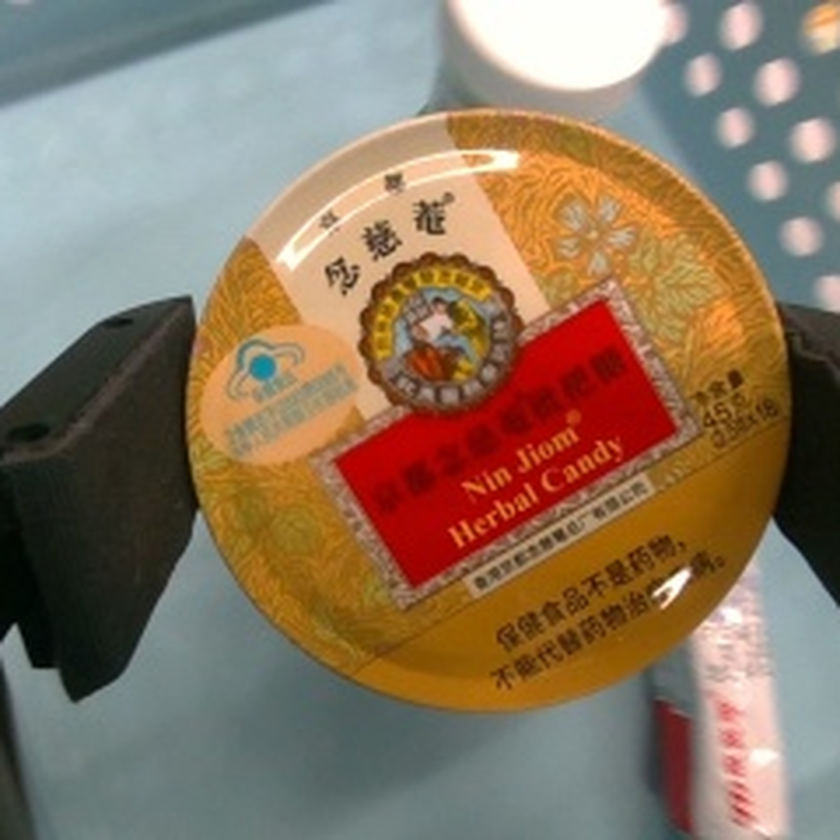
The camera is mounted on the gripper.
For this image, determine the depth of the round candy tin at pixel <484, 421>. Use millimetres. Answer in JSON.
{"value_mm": 79}

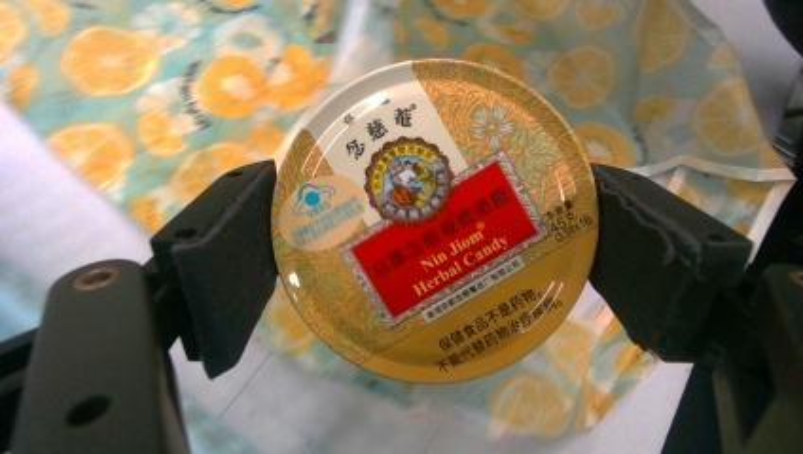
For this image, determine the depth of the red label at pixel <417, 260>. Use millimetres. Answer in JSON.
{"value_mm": 79}

